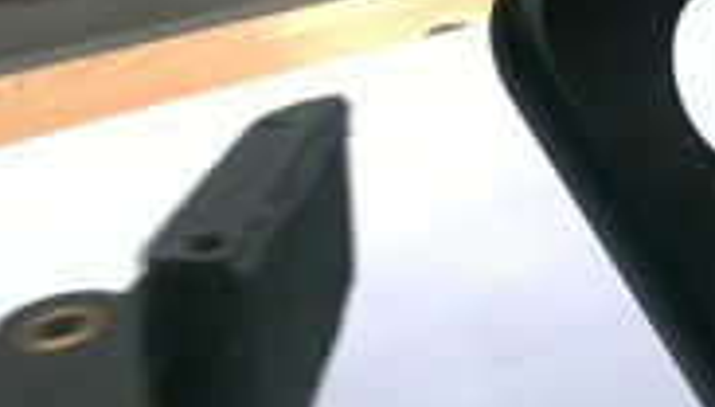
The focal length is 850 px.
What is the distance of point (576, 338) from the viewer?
0.322 meters

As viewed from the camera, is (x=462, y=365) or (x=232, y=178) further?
(x=462, y=365)

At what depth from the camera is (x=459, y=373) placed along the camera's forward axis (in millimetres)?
315

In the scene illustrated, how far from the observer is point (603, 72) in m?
0.103

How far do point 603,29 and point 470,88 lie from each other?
0.345 m

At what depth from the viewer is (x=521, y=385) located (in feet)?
1.013

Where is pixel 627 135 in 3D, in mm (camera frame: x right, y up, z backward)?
(34, 8, -104)

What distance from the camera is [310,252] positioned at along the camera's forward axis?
8.9 cm

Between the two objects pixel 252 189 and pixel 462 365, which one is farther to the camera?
pixel 462 365

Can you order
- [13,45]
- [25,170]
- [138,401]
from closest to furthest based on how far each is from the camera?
1. [138,401]
2. [25,170]
3. [13,45]

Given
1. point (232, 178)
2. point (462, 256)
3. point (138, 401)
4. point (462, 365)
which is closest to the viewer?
point (138, 401)

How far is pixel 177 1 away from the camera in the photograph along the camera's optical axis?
1.769 m

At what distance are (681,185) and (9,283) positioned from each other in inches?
12.26

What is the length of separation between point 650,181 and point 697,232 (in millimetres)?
10

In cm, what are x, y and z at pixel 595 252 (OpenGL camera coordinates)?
(10.1, -2.1, -35.4)

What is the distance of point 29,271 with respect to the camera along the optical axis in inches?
14.47

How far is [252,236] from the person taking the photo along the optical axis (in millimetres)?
77

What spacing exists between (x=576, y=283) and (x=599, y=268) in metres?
0.014

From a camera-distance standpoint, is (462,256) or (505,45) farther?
(462,256)

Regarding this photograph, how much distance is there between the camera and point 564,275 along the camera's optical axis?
1.133 feet

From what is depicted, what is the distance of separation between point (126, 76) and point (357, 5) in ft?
0.493

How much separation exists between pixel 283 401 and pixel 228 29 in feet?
1.561

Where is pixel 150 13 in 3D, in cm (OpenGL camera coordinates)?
(-40.1, 37.8, -173.8)
